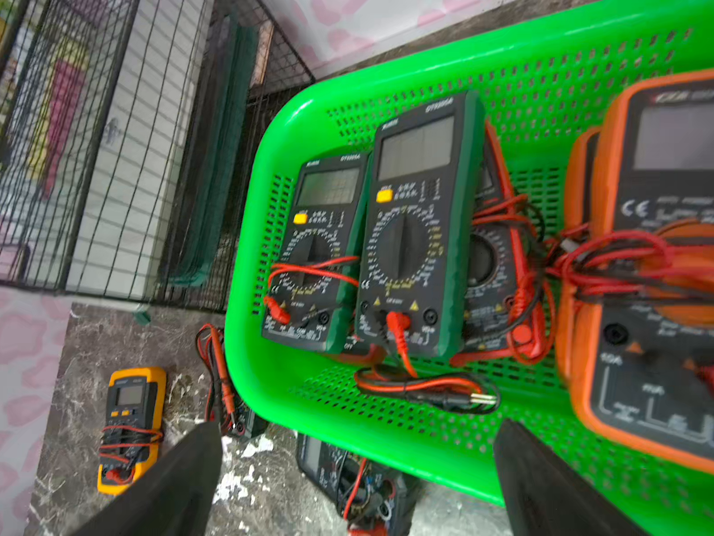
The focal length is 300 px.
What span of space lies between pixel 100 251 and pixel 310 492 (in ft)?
0.911

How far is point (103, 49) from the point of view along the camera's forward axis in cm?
33.4

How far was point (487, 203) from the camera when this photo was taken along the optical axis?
8.73 inches

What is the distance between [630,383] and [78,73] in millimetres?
556

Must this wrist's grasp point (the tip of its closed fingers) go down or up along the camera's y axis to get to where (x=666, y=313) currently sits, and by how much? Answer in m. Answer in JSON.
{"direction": "up", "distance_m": 0.031}

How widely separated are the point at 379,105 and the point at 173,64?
163 mm

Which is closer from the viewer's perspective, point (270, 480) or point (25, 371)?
point (270, 480)

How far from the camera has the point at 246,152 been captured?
1.039 ft

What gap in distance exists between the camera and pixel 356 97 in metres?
0.258

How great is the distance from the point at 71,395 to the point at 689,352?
0.805m

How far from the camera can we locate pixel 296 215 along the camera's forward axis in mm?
277

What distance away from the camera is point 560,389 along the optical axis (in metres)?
0.228

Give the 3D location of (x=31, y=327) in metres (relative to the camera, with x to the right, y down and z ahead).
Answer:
(-0.637, 0.108, 0.583)

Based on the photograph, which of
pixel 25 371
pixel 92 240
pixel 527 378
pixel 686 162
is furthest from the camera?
pixel 25 371

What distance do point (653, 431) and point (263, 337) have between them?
0.819ft

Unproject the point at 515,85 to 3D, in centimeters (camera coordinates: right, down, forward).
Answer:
(11.4, -12.3, 21.7)

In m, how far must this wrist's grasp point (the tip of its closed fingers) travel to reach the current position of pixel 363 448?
0.111

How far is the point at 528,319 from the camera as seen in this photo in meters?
0.193

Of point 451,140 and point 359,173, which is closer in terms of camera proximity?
point 451,140

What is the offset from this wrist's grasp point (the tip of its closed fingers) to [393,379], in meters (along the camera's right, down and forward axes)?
(0.027, 0.025, 0.125)

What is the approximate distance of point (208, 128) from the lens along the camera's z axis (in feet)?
0.967

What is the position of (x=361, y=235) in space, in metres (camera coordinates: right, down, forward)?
(0.004, -0.025, 0.251)

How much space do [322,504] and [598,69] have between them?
404mm

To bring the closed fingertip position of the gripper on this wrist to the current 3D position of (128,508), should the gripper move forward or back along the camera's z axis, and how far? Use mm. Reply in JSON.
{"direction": "back", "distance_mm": 34}

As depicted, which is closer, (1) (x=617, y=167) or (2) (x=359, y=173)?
(1) (x=617, y=167)

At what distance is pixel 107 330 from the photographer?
0.530 metres

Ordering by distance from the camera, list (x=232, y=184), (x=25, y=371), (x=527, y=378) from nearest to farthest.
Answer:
1. (x=527, y=378)
2. (x=232, y=184)
3. (x=25, y=371)
